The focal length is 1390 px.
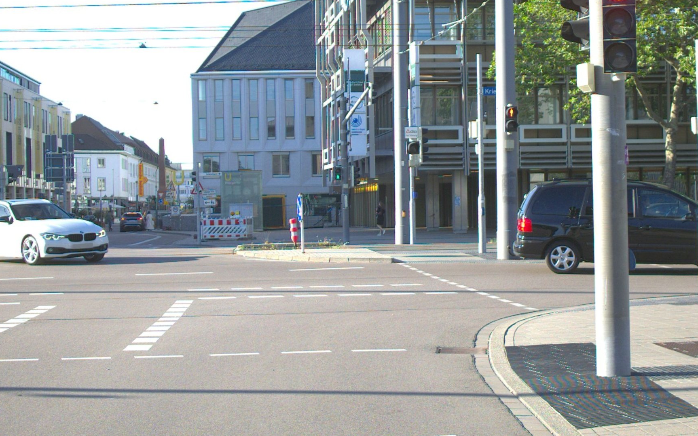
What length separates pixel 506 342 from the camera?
46.8 feet

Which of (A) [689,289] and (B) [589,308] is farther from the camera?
(A) [689,289]

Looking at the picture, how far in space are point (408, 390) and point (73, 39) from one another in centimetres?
2742

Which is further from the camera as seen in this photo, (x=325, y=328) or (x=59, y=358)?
(x=325, y=328)

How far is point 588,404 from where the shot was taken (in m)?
10.2

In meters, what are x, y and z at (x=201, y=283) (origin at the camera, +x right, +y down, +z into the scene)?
(-2.55, 1.13, 24.07)

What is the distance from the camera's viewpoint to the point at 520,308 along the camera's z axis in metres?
19.0

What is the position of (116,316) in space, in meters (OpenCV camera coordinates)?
(-2.99, 1.27, 17.80)

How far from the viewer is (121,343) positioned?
573 inches

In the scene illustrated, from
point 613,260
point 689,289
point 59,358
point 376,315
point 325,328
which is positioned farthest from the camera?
point 613,260

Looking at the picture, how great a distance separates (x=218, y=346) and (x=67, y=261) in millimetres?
17825

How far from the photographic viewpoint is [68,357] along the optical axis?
1301cm

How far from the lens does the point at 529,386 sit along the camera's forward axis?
11160mm

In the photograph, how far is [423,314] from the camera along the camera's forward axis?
17.9 metres

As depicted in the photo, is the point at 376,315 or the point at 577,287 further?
the point at 577,287

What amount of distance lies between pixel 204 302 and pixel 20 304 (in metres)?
2.68

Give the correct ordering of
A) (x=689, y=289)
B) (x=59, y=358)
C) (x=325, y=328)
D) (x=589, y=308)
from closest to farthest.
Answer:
(x=59, y=358) → (x=325, y=328) → (x=589, y=308) → (x=689, y=289)

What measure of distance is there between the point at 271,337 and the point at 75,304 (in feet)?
19.4

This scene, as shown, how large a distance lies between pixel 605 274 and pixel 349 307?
26.6 ft

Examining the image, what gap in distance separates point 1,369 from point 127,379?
4.47 ft

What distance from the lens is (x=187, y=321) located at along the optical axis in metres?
17.1

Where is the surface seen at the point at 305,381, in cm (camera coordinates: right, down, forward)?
(-36, 134, 1144)

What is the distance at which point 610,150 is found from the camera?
2658 inches
